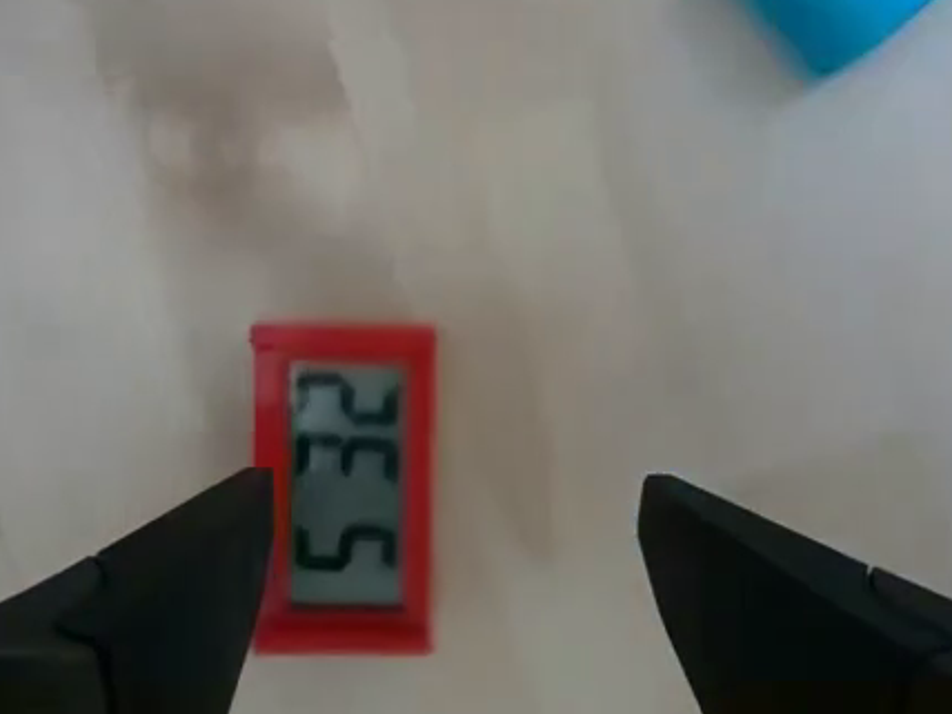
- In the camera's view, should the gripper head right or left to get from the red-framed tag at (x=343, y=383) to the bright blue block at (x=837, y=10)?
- Right
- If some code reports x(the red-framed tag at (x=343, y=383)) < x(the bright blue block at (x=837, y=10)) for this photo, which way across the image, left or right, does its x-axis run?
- Right
